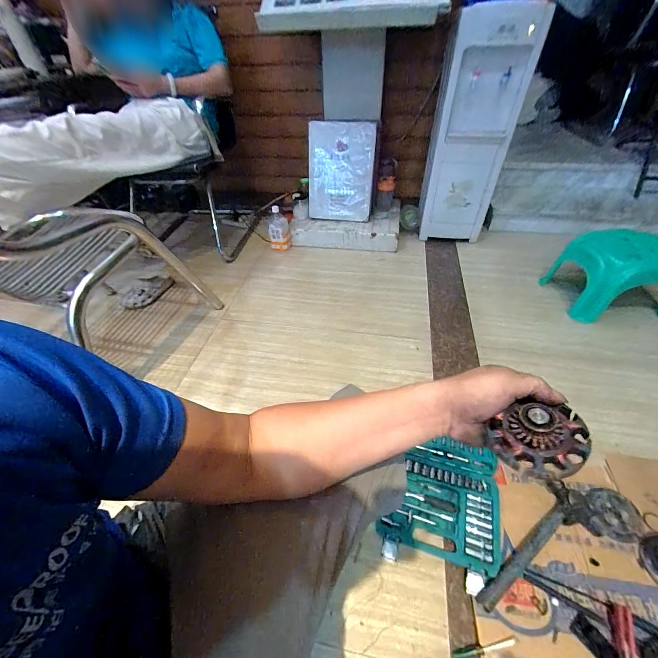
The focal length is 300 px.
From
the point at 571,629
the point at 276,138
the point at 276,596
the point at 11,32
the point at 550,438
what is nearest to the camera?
the point at 550,438

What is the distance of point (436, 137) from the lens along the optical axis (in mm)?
1503

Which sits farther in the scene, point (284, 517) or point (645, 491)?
point (645, 491)

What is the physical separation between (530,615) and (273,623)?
22.34 inches

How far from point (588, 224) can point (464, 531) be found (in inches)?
65.10

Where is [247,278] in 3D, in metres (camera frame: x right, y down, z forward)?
(-0.376, -0.232, 1.411)

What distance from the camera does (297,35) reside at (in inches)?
43.92

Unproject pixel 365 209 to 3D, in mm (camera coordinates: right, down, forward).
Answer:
(188, -619, 1583)

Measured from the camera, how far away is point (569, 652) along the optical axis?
531mm

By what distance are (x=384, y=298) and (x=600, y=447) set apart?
0.814m

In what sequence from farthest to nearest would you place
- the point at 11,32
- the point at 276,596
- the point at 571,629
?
the point at 11,32, the point at 571,629, the point at 276,596

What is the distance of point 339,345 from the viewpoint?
1.080m

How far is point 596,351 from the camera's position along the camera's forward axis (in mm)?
1042

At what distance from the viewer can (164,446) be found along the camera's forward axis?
0.245m

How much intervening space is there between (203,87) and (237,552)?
1432 mm

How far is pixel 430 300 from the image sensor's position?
128.8 cm

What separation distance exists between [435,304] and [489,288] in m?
0.273

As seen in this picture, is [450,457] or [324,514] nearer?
[324,514]

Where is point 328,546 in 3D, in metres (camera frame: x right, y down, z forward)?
(0.000, 0.239, 0.334)

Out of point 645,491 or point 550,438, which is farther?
point 645,491

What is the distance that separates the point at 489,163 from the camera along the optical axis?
136.8cm

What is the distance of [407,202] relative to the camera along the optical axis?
5.844 feet

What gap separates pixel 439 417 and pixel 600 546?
0.692m
